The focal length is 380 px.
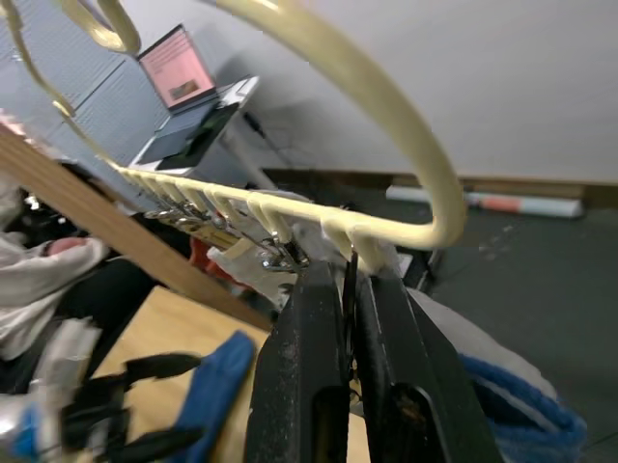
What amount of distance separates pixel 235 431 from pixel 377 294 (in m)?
0.423

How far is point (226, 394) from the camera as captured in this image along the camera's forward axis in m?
0.452

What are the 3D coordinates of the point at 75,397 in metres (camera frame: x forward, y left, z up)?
(0.300, 0.188, -0.137)

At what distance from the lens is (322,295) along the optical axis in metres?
0.075

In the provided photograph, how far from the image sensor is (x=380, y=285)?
0.252 ft

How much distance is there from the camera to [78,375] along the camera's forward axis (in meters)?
0.303

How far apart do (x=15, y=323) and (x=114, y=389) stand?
77.1 cm

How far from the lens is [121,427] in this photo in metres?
0.301

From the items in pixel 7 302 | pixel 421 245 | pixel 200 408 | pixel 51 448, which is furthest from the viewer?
pixel 7 302

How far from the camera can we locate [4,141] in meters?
0.484

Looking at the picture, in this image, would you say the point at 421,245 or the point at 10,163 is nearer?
the point at 421,245

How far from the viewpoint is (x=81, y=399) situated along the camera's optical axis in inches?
11.90

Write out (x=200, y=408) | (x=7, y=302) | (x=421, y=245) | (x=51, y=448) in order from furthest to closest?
(x=7, y=302)
(x=200, y=408)
(x=51, y=448)
(x=421, y=245)

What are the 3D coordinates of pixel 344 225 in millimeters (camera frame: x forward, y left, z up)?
(85, -8, 1)

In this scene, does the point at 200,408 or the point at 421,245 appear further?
the point at 200,408

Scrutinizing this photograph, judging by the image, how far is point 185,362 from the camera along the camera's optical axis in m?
0.369

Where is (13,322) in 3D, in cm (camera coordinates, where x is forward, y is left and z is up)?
(87.9, 70.0, -22.3)

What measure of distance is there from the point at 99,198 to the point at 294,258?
21.64 inches

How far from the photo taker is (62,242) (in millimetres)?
1012

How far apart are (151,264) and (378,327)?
609mm

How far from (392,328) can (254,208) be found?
0.179ft

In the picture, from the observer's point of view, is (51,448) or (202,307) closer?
(51,448)

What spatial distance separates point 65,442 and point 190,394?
0.199 m
